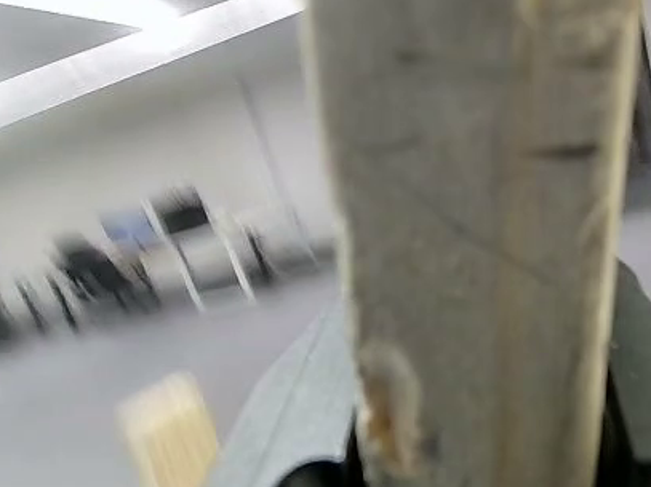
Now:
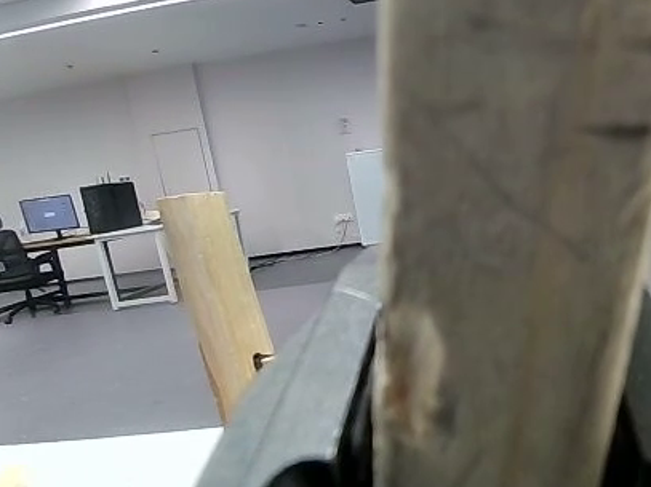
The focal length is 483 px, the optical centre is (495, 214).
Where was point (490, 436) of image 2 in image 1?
moved
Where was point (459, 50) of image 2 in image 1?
moved
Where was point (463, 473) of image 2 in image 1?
moved
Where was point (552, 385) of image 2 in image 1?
moved
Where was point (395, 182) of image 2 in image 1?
moved
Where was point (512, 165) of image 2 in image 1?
moved
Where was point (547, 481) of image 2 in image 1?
moved
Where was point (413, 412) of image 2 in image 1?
moved
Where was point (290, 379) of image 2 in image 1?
on the gripper
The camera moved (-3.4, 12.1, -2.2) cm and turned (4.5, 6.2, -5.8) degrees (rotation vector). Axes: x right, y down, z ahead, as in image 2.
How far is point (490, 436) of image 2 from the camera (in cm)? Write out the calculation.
Match in image 1: it moved, so can't triangulate
Estimated depth ≈ 6.0 cm
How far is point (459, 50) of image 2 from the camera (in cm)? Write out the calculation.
Match in image 1: it moved, so can't triangulate
Estimated depth ≈ 5.4 cm
